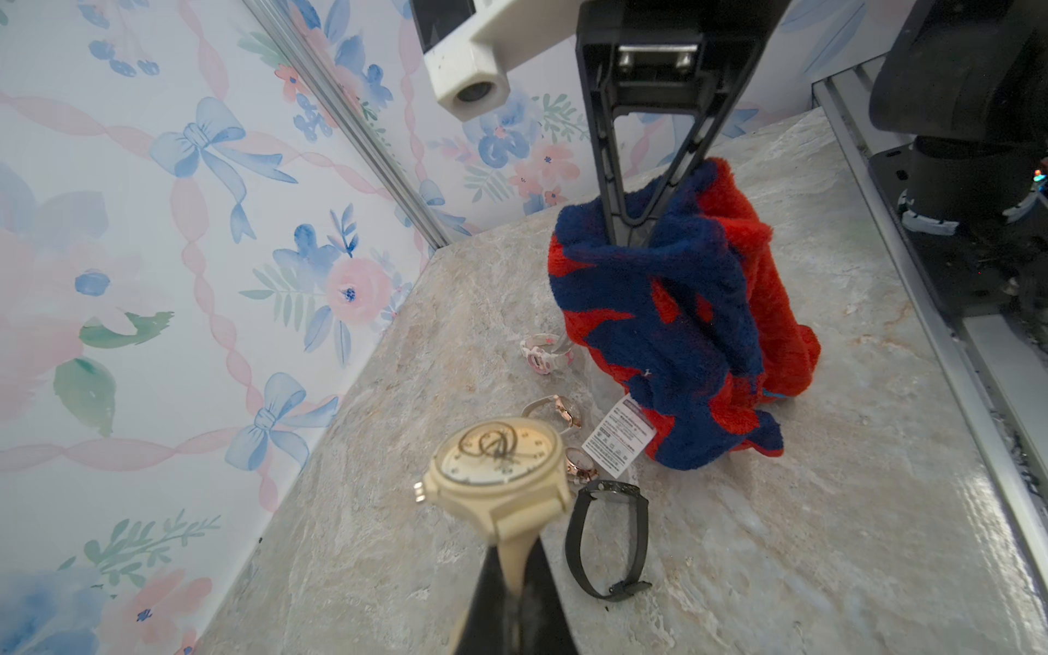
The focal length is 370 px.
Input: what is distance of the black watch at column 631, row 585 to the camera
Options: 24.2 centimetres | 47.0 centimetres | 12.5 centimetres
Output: 24.2 centimetres
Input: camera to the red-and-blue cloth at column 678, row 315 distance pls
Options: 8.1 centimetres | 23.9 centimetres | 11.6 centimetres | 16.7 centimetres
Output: 16.7 centimetres
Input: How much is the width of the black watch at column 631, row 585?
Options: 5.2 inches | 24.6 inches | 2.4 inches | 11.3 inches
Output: 2.4 inches
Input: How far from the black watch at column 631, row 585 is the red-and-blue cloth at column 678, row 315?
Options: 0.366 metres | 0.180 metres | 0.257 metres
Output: 0.180 metres
